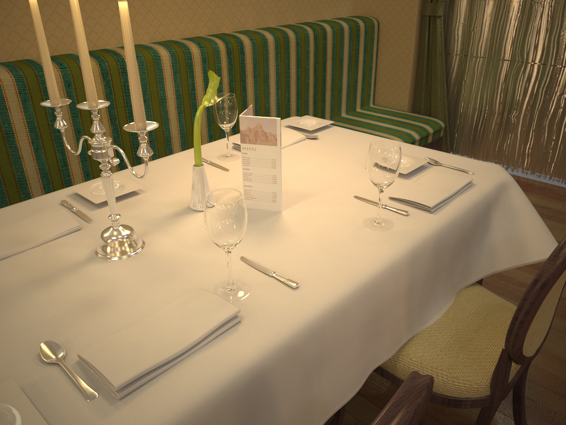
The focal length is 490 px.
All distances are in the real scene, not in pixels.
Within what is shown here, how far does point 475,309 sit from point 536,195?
2.20 meters

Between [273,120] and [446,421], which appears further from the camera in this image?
[446,421]

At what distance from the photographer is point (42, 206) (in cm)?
146

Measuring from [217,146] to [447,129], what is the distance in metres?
2.40

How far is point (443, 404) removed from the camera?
1249mm

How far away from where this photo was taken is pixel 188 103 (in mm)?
2655

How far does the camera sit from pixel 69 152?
225 centimetres

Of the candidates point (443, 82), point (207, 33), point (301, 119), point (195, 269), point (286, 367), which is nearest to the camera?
point (286, 367)

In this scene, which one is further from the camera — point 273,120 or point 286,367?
point 273,120

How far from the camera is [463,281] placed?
151 cm

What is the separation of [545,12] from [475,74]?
58 cm

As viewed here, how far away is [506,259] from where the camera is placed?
156cm

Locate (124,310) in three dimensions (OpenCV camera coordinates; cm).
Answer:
(-33, 20, 101)

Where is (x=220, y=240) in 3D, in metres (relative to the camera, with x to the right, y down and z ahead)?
(-0.12, 0.06, 0.97)

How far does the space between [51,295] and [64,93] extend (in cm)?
138

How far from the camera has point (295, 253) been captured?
1.20 metres

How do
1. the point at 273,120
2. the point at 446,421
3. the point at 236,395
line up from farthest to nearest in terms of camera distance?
the point at 446,421, the point at 273,120, the point at 236,395

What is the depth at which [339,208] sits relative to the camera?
4.66 feet

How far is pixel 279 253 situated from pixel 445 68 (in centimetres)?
302

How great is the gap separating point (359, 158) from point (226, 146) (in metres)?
0.52

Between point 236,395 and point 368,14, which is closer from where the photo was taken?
point 236,395

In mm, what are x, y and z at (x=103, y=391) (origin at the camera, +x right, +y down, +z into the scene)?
(-301, 299, 821)

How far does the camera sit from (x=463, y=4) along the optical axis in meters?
3.47
